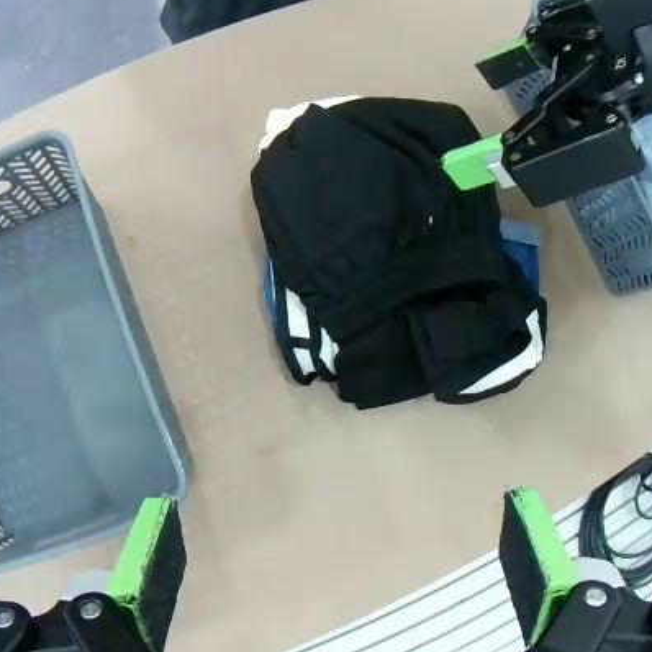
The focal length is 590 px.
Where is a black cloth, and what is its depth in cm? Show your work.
Location: (392, 258)
Opposite edges: (338, 105), (453, 401)
Size in the image = √((453 − 338)² + (401 − 105)²) = 318 px
Physical size ≈ 25.8 cm
Depth = focal length × physical size / size in the image = 590 × 25.8 / 318 = 47.9 cm
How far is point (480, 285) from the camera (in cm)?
47.2
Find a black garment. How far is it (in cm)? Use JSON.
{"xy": [207, 2], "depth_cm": 76.3}
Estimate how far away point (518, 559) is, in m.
0.12
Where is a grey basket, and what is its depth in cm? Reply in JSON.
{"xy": [36, 428], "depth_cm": 49.6}
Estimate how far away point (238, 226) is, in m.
0.55
